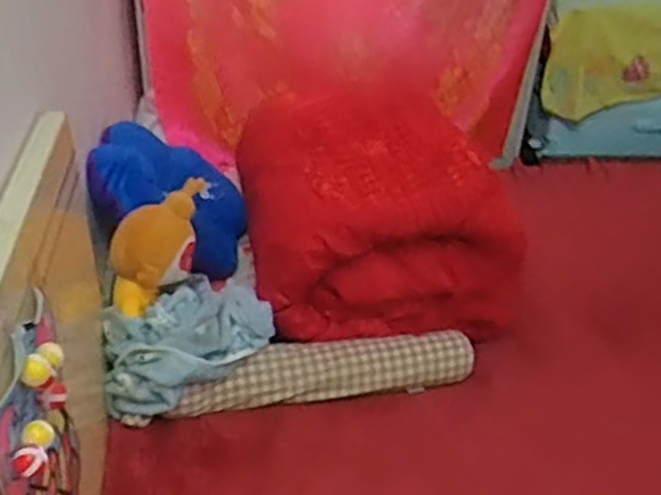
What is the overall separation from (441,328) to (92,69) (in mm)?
878

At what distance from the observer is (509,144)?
2.27m

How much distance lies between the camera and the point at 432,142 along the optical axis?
1401 millimetres

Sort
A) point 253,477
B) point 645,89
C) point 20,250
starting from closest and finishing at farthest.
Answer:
point 20,250 < point 253,477 < point 645,89

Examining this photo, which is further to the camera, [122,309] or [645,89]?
[645,89]

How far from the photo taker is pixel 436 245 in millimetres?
1260

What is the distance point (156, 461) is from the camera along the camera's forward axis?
1.17 metres

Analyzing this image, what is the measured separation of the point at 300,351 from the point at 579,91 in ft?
3.91

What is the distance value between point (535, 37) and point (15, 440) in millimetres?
1696

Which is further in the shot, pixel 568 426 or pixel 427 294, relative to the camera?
pixel 568 426

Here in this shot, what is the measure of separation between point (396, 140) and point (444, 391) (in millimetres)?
459

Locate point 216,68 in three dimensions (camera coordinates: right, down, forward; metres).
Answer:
(-0.282, -0.444, 1.901)

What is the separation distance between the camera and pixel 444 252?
50.81 inches

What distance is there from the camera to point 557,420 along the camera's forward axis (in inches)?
57.41

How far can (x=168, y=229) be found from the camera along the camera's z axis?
4.063 ft

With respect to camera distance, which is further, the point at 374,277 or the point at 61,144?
the point at 374,277

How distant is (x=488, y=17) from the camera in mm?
1977

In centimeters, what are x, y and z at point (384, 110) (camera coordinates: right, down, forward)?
(10.3, -26.1, 146.0)

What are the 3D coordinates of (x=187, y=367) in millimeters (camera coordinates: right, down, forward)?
(-219, 183, 1175)

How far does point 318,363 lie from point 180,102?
88.2cm

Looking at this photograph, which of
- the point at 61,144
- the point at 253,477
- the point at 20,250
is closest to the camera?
the point at 20,250

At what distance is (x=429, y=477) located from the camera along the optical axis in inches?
47.64

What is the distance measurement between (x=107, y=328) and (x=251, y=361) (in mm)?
233
